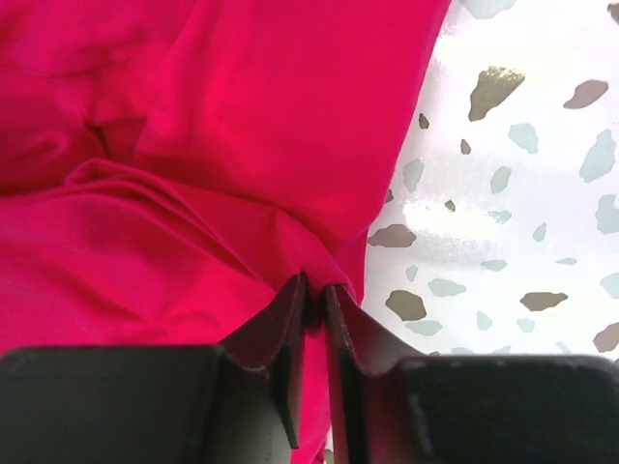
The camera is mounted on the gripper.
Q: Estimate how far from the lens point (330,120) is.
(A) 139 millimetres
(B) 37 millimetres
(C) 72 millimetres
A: A
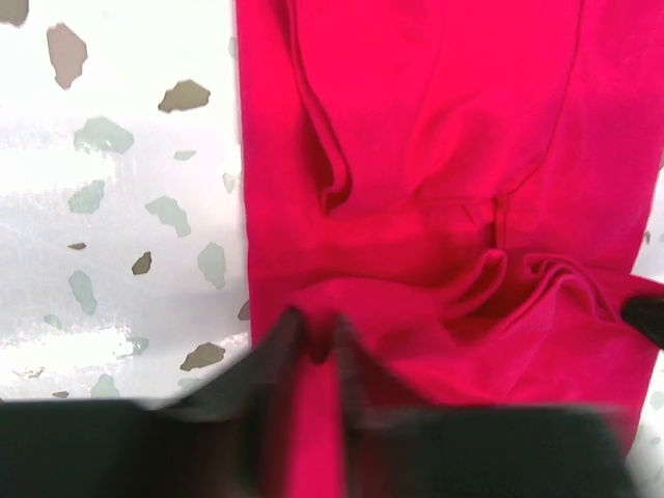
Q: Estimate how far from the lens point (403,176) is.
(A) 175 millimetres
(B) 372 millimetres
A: A
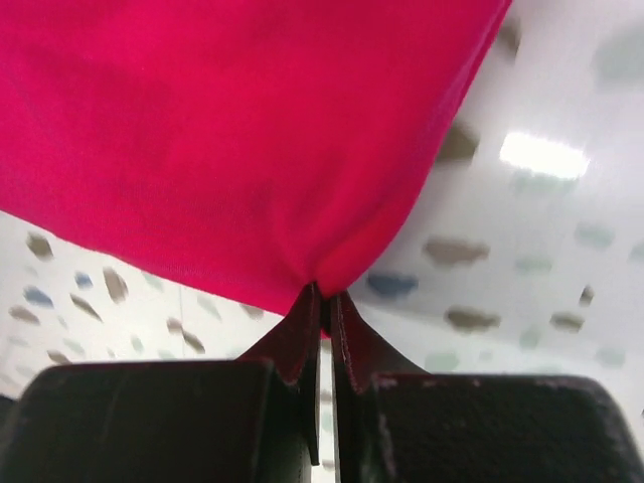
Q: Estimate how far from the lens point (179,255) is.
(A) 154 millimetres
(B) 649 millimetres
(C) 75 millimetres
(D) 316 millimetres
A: A
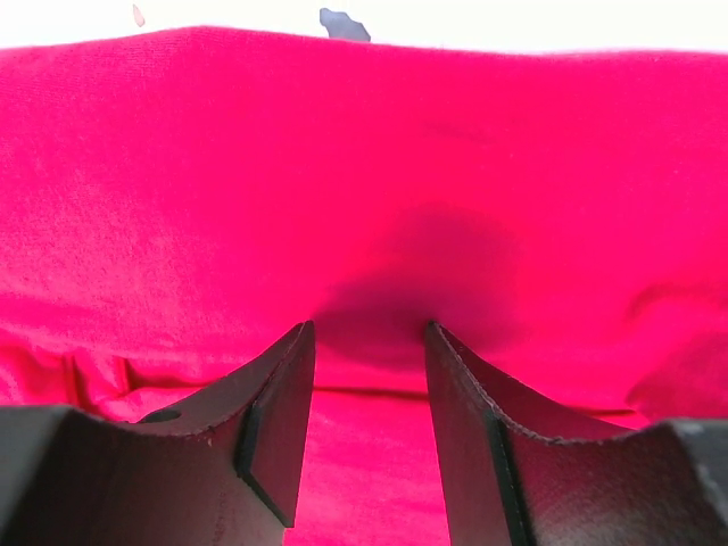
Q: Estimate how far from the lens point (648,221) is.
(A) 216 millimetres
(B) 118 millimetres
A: B
